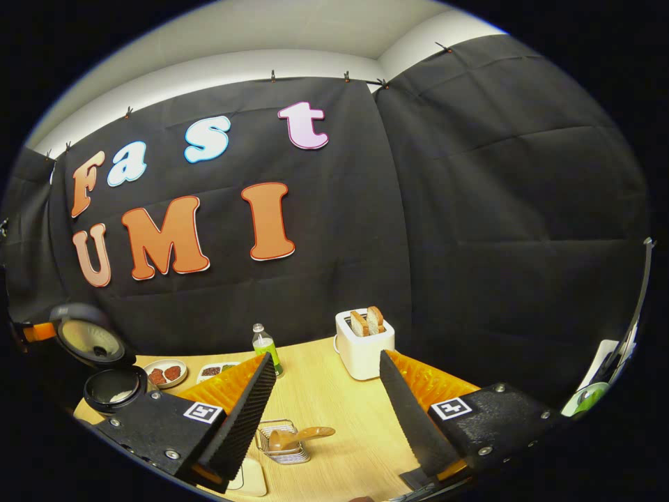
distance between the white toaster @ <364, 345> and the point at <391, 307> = 46.5 cm.
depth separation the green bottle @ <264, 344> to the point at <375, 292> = 34.9 cm.
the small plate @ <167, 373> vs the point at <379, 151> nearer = The small plate @ <167, 373>.
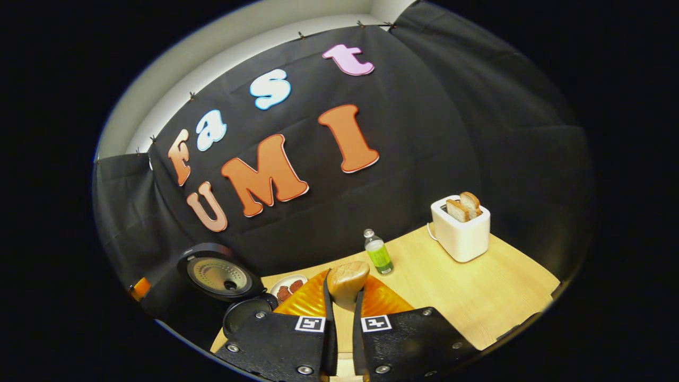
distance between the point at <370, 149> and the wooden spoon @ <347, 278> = 62.6 cm.
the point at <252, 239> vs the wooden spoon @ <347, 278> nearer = The wooden spoon @ <347, 278>.
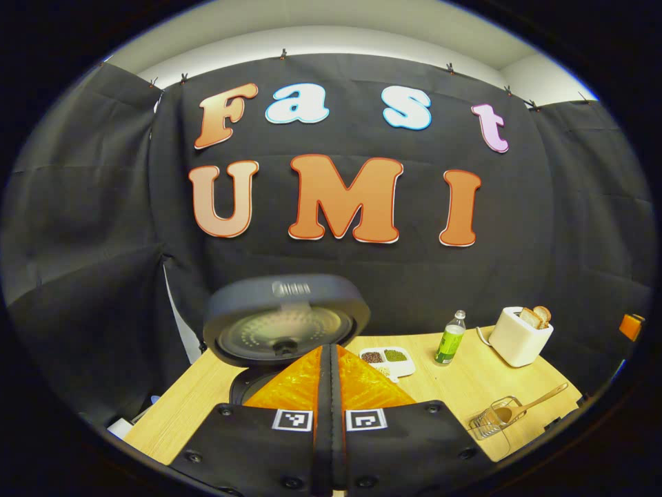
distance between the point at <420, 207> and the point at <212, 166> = 74.7 cm.
